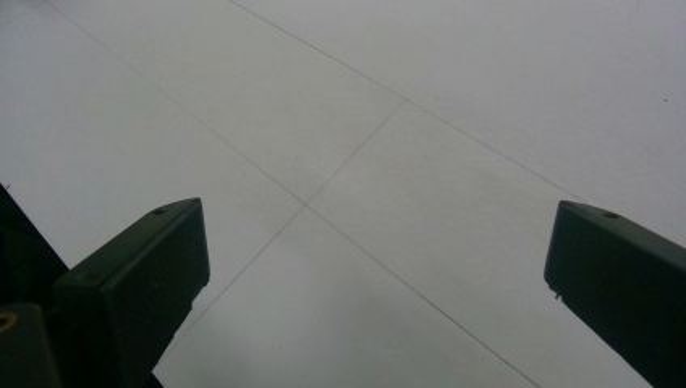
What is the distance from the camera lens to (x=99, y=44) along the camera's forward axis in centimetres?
26.7

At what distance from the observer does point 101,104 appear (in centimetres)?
24.1

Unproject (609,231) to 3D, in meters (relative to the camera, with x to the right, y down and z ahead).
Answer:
(0.056, 0.008, 0.073)

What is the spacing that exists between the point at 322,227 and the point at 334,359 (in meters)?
0.07

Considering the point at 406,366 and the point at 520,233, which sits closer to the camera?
the point at 406,366

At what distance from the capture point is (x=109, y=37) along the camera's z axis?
0.884ft

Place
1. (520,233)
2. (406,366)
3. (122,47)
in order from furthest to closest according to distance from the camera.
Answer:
(122,47) → (520,233) → (406,366)

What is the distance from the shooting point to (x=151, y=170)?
0.21 m

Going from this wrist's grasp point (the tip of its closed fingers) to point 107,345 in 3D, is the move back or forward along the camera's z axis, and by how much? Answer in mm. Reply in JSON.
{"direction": "back", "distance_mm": 54}

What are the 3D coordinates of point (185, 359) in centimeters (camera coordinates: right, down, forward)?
(-7.5, 8.0, 16.7)

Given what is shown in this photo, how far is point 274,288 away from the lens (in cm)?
17.8

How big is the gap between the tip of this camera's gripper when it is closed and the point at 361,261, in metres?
0.07

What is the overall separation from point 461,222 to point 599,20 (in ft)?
0.60

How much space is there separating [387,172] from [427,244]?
0.155ft

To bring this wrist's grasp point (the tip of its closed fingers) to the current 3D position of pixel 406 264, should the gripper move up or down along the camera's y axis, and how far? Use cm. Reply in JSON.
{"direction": "down", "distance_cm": 2.9}

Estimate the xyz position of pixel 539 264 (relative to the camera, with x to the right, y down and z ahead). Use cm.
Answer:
(9.7, 3.5, 17.3)

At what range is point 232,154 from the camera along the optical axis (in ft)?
0.70

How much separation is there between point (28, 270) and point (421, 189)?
220 millimetres

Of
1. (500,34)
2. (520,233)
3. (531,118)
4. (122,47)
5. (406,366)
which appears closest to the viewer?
(406,366)

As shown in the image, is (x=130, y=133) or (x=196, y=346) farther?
(x=130, y=133)

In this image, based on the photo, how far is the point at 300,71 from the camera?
0.784ft

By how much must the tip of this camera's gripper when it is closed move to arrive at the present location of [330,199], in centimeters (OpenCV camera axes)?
(-1.5, -0.3, 8.5)

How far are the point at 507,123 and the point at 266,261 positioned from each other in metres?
0.16

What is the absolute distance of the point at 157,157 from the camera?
0.717ft

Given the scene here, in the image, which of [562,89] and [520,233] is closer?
[520,233]

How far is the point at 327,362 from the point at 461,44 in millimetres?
214

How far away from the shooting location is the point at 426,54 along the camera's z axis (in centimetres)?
23.7
